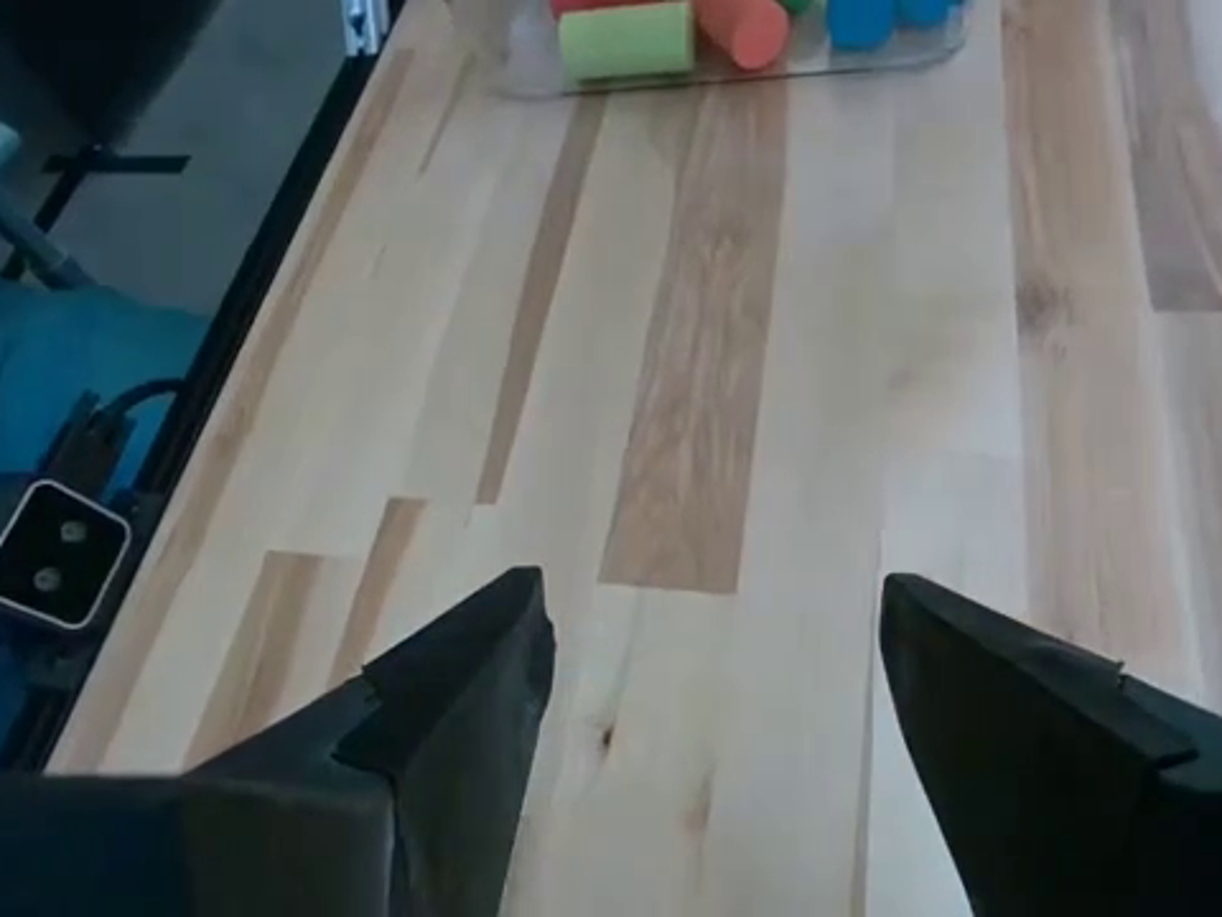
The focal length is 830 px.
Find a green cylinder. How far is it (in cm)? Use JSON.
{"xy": [625, 39], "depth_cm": 37.3}
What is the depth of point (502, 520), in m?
0.294
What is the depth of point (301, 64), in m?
1.959
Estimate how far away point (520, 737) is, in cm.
9.2
